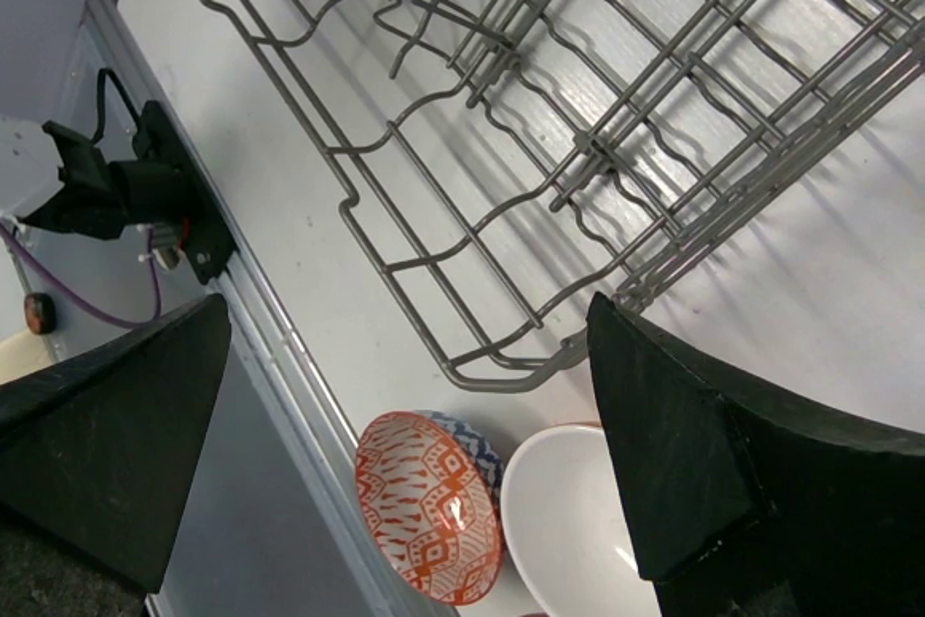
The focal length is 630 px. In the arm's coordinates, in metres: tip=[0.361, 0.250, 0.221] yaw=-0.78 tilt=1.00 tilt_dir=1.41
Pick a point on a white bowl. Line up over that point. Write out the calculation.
White bowl: at (562, 514)
Where the gripper would land: (689, 236)
Offset right in the picture ~ -0.057 m
Offset up in the picture ~ -0.156 m
Picture right, in the arm's axes = (cos(yaw), sin(yaw)) = (cos(-0.78), sin(-0.78)) = (0.711, -0.703)
Picture up, in the arm's axes = (-sin(yaw), cos(yaw)) = (0.703, 0.711)
Move = offset right * picture right + offset up * picture up = -0.057 * (0.711, -0.703) + (-0.156) * (0.703, 0.711) = (-0.150, -0.071) m
Target = tip + move = (0.361, 0.250) + (-0.150, -0.071) = (0.211, 0.179) m
Length of the move = sqrt((-0.150)**2 + (-0.071)**2) = 0.166 m
Lined up already (within 0.02 m)? 0.166 >= 0.02, so no
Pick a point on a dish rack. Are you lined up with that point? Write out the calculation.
Dish rack: at (649, 32)
Where the gripper would land: (689, 236)
Offset right in the picture ~ -0.028 m
Offset up in the picture ~ 0.097 m
Picture right, in the arm's axes = (cos(yaw), sin(yaw)) = (cos(-0.78), sin(-0.78)) = (0.711, -0.703)
Picture up, in the arm's axes = (-sin(yaw), cos(yaw)) = (0.703, 0.711)
Move = offset right * picture right + offset up * picture up = -0.028 * (0.711, -0.703) + 0.097 * (0.703, 0.711) = (0.048, 0.089) m
Target = tip + move = (0.361, 0.250) + (0.048, 0.089) = (0.409, 0.339) m
Length of the move = sqrt(0.048**2 + 0.089**2) = 0.101 m
Lined up (within 0.02 m)? 0.101 >= 0.02, so no
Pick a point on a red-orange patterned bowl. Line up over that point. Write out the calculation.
Red-orange patterned bowl: at (423, 491)
Where the gripper would land: (689, 236)
Offset right in the picture ~ -0.169 m
Offset up in the picture ~ -0.190 m
Picture right, in the arm's axes = (cos(yaw), sin(yaw)) = (cos(-0.78), sin(-0.78)) = (0.711, -0.703)
Picture up, in the arm's axes = (-sin(yaw), cos(yaw)) = (0.703, 0.711)
Move = offset right * picture right + offset up * picture up = -0.169 * (0.711, -0.703) + (-0.190) * (0.703, 0.711) = (-0.254, -0.016) m
Target = tip + move = (0.361, 0.250) + (-0.254, -0.016) = (0.107, 0.234) m
Length of the move = sqrt((-0.254)**2 + (-0.016)**2) = 0.255 m
Lined up already (within 0.02 m)? 0.255 >= 0.02, so no
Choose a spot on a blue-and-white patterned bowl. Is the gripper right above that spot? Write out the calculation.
Blue-and-white patterned bowl: at (469, 439)
Where the gripper would land: (689, 236)
Offset right in the picture ~ -0.112 m
Offset up in the picture ~ -0.126 m
Picture right, in the arm's axes = (cos(yaw), sin(yaw)) = (cos(-0.78), sin(-0.78)) = (0.711, -0.703)
Picture up, in the arm's axes = (-sin(yaw), cos(yaw)) = (0.703, 0.711)
Move = offset right * picture right + offset up * picture up = -0.112 * (0.711, -0.703) + (-0.126) * (0.703, 0.711) = (-0.168, -0.011) m
Target = tip + move = (0.361, 0.250) + (-0.168, -0.011) = (0.193, 0.239) m
Length of the move = sqrt((-0.168)**2 + (-0.011)**2) = 0.168 m
Lined up (within 0.02 m)? 0.168 >= 0.02, so no
